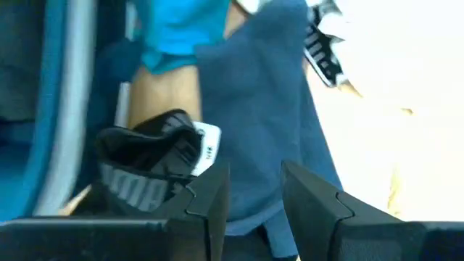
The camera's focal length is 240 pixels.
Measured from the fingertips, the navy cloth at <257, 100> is 0.109 m away.
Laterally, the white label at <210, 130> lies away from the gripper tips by 0.032 m left.
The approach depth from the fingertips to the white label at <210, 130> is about 0.112 m.
